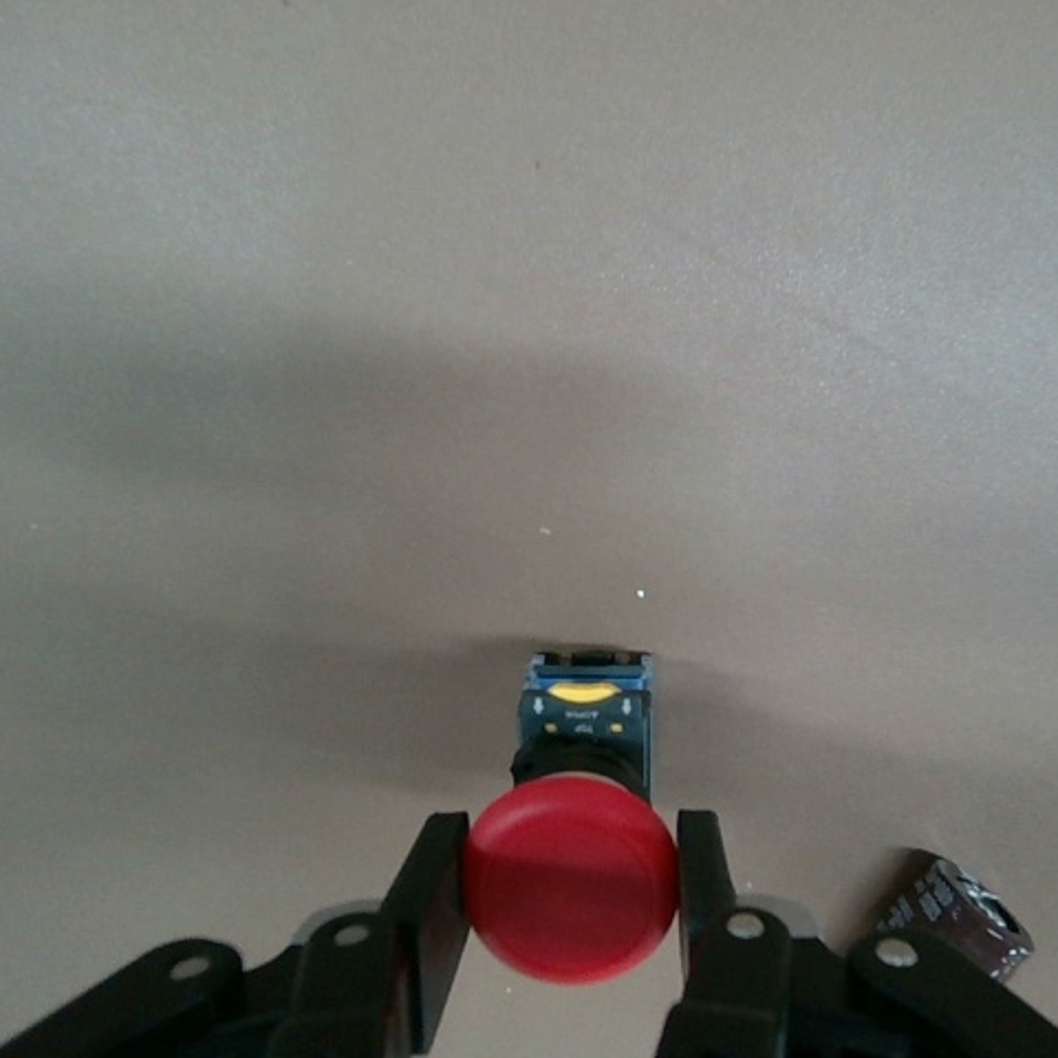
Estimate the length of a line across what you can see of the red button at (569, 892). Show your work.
True span ≈ 3.5 cm
Edge pixels: (569, 776), (569, 981)
Span in the image = 981 − 776 = 205 px
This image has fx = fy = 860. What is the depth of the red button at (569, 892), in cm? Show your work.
Distance = focal length × true span / span in the image = 860 × 3.5 / 205 = 14.7 cm
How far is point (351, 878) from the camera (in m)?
0.226
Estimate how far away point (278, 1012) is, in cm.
10.6
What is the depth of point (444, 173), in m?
0.190
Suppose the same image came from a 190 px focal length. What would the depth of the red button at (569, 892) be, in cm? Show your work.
Distance = focal length × true span / span in the image = 190 × 3.5 / 205 = 3.2 cm
